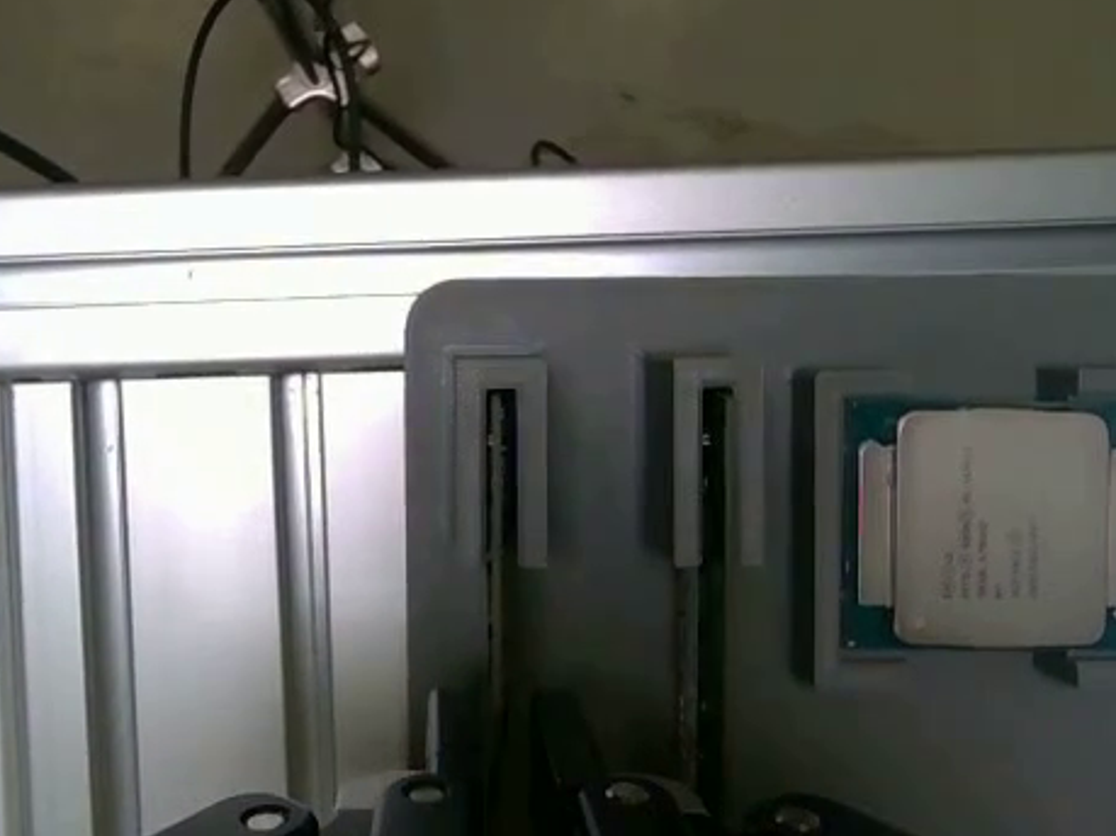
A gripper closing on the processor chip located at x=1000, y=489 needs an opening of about 3.8 centimeters.
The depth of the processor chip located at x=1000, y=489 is 16.7 centimeters.
